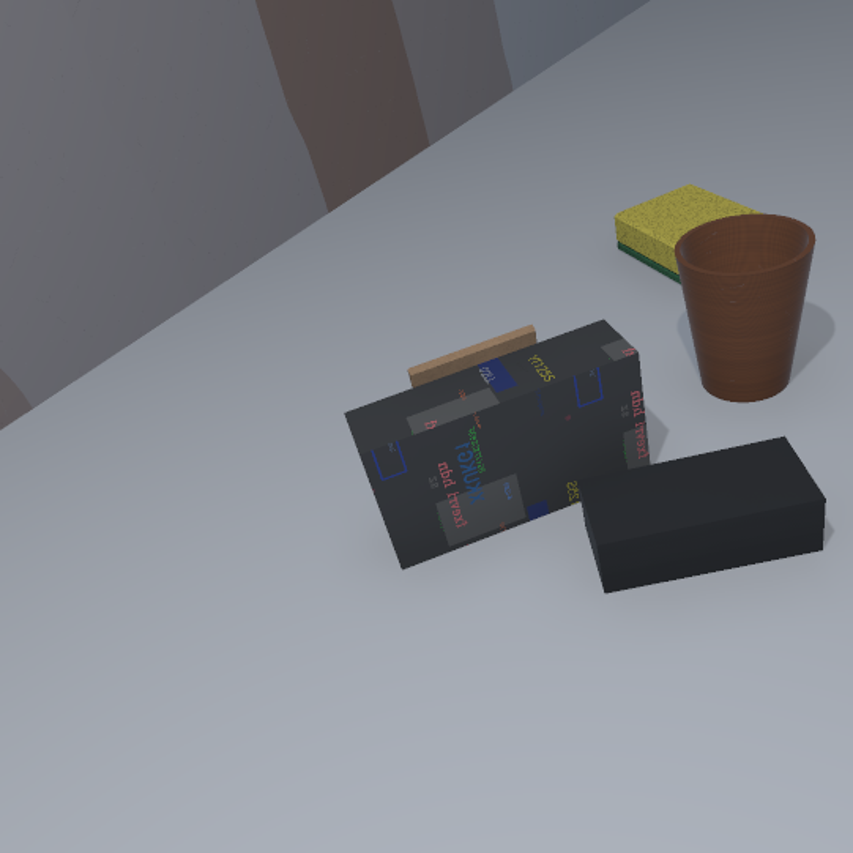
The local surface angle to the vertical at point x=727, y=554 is 0°.
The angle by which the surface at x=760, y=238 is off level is 83°.
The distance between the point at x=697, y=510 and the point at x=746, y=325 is 11.4 cm.
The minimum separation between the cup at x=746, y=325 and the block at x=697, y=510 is 6.5 cm.
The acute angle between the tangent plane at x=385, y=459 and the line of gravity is 0°.
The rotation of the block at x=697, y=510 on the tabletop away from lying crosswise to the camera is 2°.
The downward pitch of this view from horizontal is 35°.
